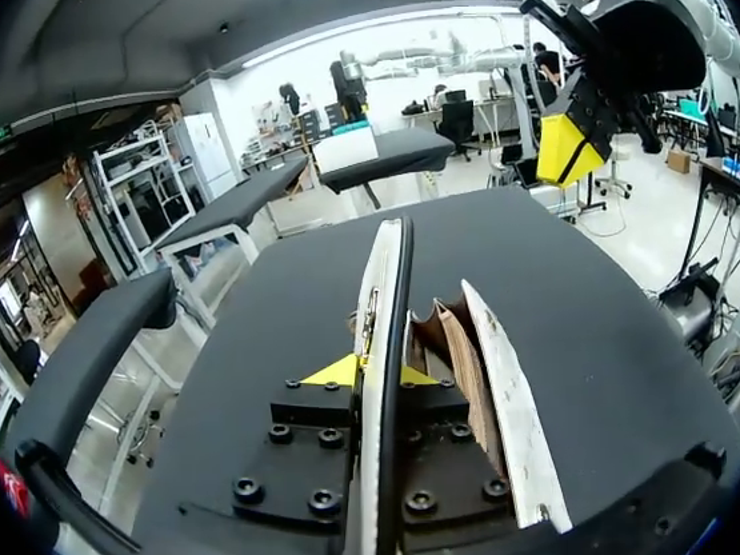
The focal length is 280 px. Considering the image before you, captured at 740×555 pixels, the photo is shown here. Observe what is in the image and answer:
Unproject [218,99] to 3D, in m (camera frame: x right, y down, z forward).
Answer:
(-2.663, -3.034, 3.649)

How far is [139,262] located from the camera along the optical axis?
214.6cm

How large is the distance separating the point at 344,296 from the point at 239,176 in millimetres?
4706

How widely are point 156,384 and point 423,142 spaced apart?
2.10 meters

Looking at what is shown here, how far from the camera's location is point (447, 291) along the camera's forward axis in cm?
39.3

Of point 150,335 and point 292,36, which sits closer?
point 150,335

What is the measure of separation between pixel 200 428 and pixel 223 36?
5.55 metres

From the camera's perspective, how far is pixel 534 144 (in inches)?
66.31

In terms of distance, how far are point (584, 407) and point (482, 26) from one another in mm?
5772

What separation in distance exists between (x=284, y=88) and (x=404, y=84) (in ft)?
6.62

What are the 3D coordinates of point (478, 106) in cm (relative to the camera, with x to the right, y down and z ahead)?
(178.9, -277.5, 376.0)

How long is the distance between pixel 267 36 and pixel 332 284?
5212 mm

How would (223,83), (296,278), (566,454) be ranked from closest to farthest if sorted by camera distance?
(566,454)
(296,278)
(223,83)

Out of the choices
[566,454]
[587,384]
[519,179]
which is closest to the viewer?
[566,454]

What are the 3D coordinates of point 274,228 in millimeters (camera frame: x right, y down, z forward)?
(-1099, -546, 3064)

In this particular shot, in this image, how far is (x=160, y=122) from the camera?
2.81 m

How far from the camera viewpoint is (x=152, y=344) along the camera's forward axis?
1882 mm

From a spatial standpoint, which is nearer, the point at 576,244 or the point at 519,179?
the point at 576,244

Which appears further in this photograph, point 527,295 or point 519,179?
point 519,179

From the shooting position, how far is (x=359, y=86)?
128.2 cm

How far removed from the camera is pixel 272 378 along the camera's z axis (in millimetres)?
343

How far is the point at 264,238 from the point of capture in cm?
295.3

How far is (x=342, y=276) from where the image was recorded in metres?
0.50
